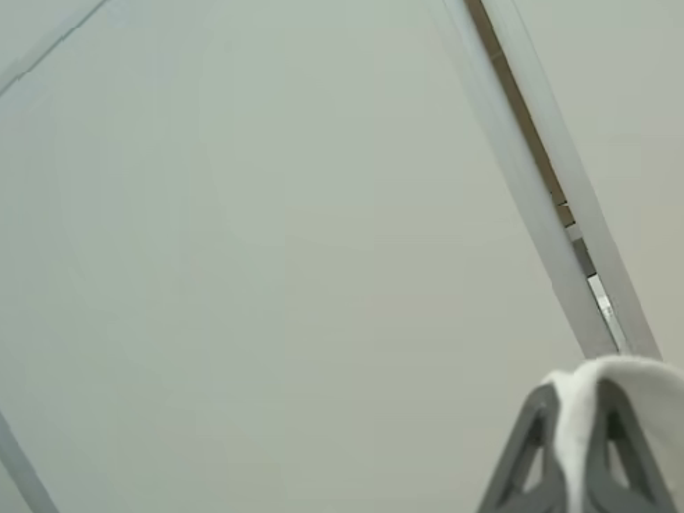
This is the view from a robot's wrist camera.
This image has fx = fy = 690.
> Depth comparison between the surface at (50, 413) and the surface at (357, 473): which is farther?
the surface at (50, 413)
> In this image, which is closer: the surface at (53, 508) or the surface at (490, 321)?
the surface at (490, 321)
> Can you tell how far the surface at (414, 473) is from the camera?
34.6in
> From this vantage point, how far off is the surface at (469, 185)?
30.5in
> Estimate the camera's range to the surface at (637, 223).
26.7in
